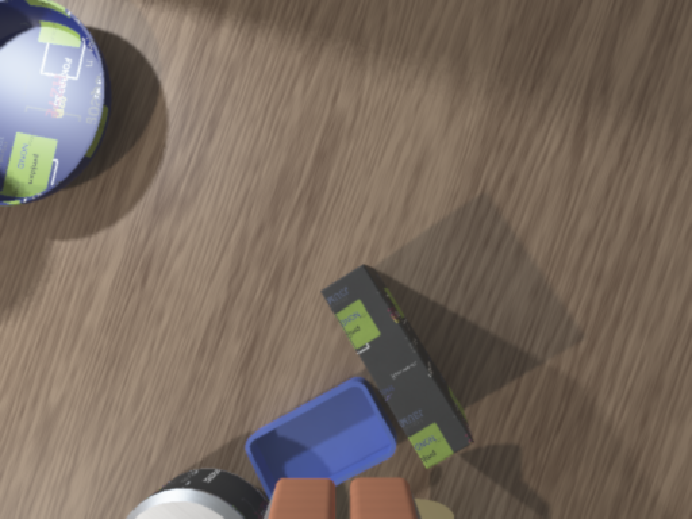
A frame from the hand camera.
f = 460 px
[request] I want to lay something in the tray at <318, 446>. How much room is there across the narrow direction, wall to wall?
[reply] 0.038 m
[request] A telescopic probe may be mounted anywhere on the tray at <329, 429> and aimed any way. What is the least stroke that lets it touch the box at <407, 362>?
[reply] 0.013 m
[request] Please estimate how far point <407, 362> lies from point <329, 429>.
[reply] 0.080 m
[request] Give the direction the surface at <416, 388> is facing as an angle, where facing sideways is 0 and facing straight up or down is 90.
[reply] 90 degrees
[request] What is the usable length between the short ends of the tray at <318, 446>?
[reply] 0.070 m
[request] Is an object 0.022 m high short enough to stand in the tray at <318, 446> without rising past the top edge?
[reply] no
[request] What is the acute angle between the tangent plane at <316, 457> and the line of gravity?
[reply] 90 degrees
